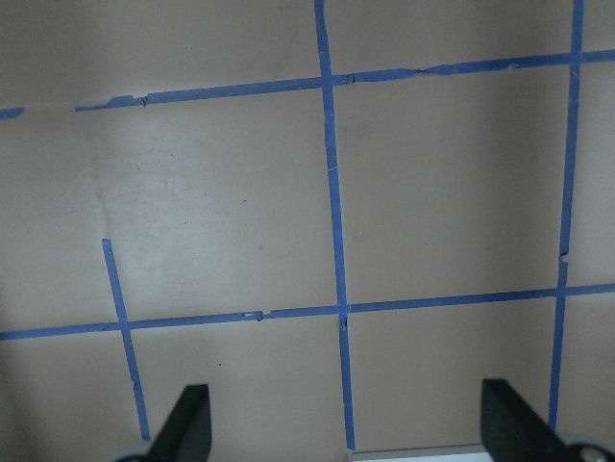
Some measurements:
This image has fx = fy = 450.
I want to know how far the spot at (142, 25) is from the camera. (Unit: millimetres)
422 mm

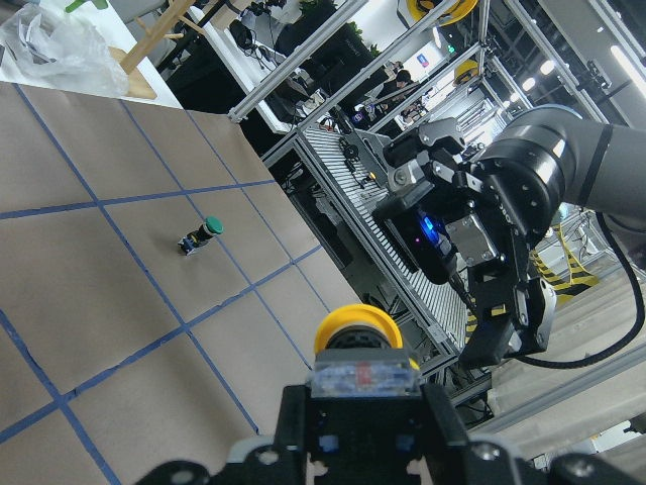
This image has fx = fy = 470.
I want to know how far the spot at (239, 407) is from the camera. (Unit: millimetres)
730 mm

